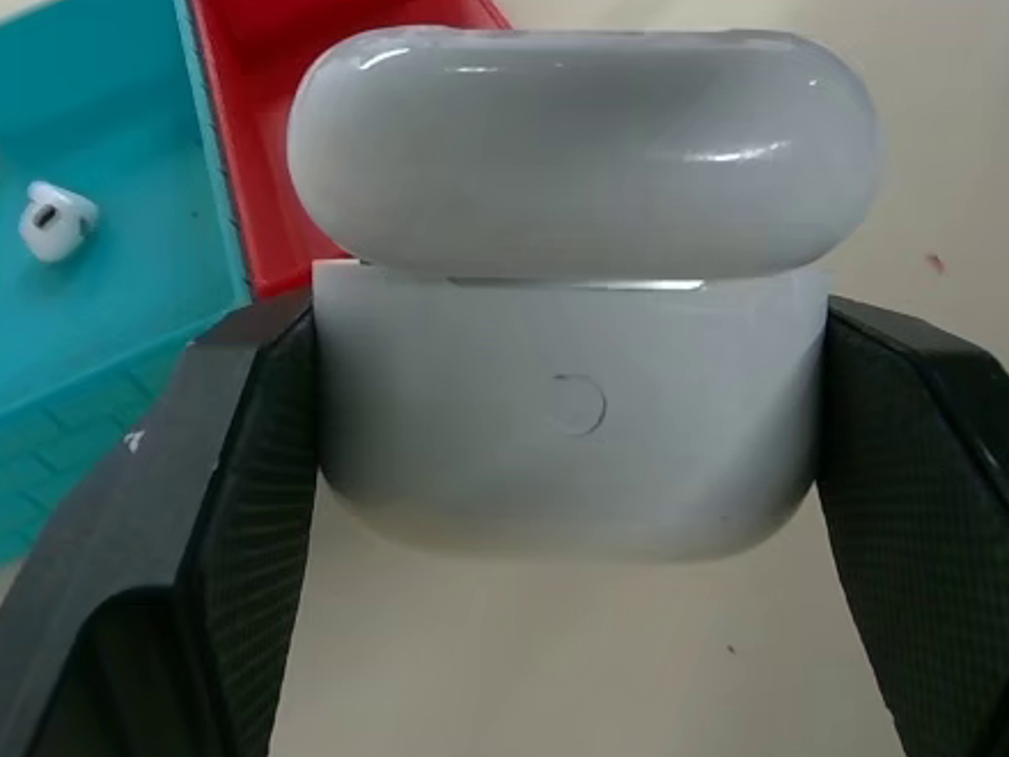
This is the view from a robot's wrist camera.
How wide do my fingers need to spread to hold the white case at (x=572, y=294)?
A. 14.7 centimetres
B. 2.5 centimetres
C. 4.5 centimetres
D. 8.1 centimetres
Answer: B
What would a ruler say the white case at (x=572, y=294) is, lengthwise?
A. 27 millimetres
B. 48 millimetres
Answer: B
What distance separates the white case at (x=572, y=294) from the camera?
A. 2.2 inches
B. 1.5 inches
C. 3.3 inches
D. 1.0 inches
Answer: C
